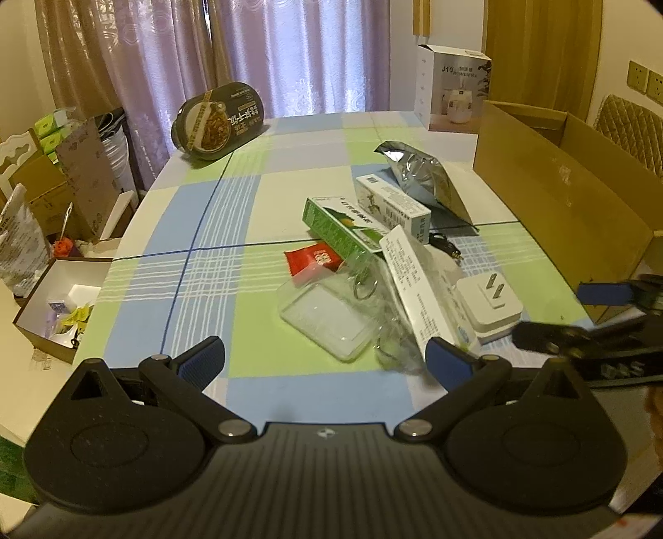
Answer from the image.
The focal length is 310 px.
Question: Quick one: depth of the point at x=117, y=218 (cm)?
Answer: 104.6

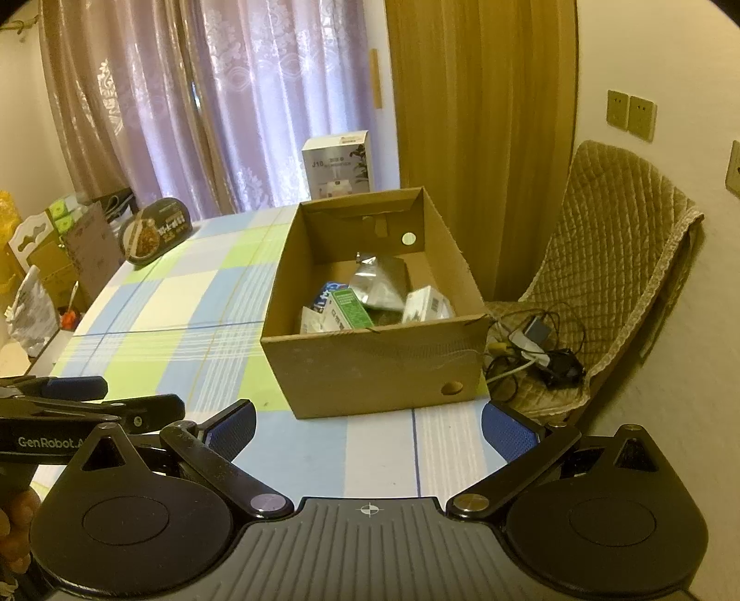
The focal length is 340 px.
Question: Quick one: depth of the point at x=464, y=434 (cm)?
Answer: 35.1

